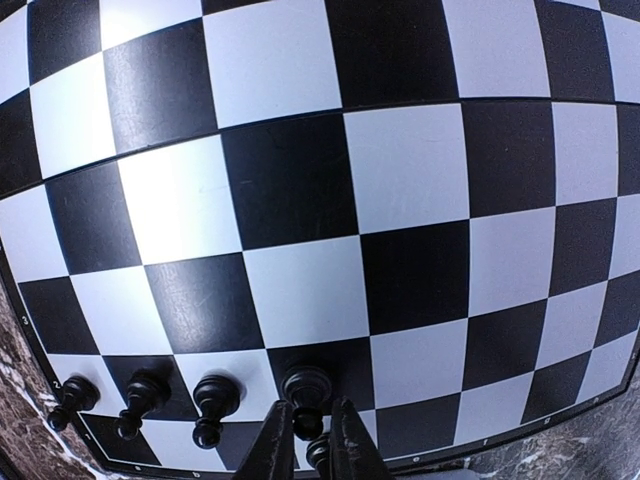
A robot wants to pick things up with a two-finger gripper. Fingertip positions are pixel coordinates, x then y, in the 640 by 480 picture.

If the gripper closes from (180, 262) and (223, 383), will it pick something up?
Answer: No

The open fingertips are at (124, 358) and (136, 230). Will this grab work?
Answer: No

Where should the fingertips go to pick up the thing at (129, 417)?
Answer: [[142, 348], [149, 436]]

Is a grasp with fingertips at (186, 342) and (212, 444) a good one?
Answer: Yes

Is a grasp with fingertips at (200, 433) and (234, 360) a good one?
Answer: Yes

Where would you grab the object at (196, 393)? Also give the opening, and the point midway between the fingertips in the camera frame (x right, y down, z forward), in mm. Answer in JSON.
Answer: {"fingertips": [[192, 367], [239, 431]], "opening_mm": 30, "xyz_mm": [-30, 52, 100]}

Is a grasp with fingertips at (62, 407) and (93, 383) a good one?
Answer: Yes

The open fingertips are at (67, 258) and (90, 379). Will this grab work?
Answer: No

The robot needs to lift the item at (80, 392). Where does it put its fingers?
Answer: [[36, 361], [123, 430]]

